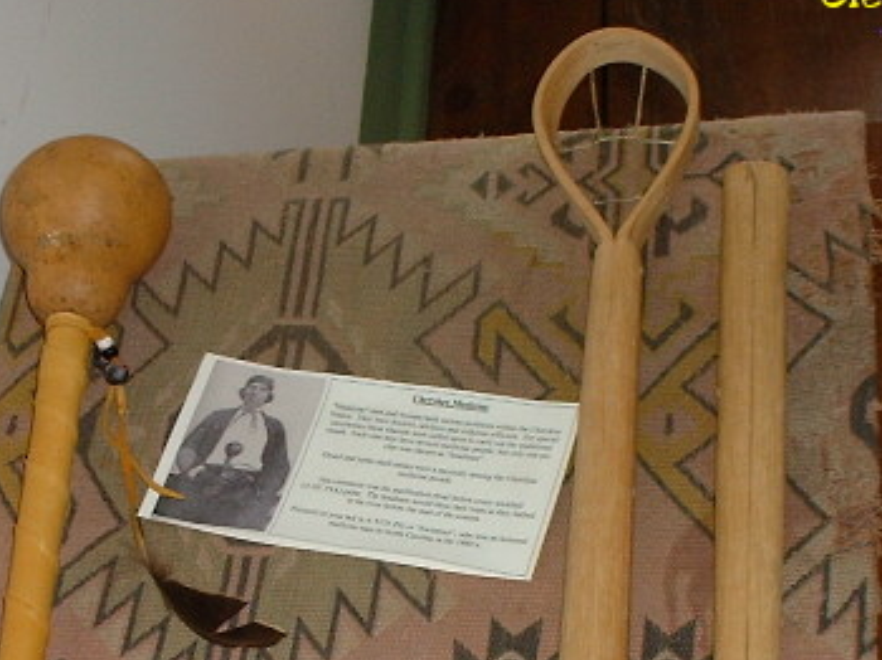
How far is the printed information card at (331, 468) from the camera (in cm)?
92.7
